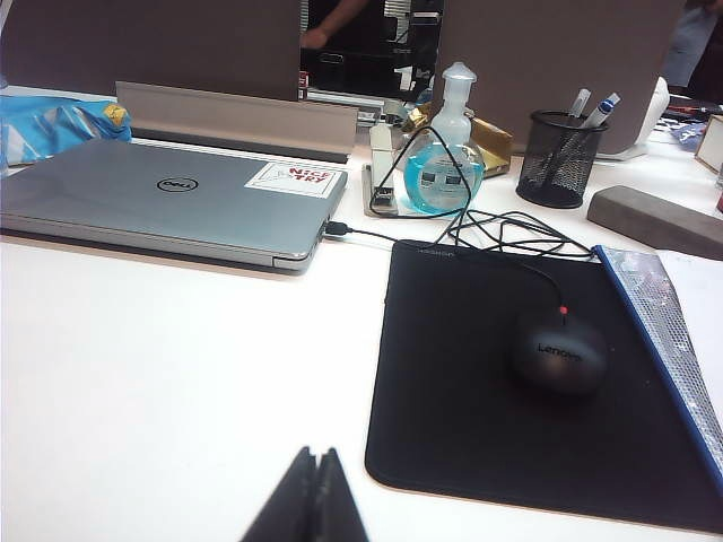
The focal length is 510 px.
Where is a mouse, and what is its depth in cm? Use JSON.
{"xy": [558, 350], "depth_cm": 33.3}
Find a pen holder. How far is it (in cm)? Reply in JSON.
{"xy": [560, 151], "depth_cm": 62.5}
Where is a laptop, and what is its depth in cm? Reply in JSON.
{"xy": [252, 211], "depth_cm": 49.8}
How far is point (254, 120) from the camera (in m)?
0.780
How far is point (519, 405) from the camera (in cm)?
32.4
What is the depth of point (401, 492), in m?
0.266
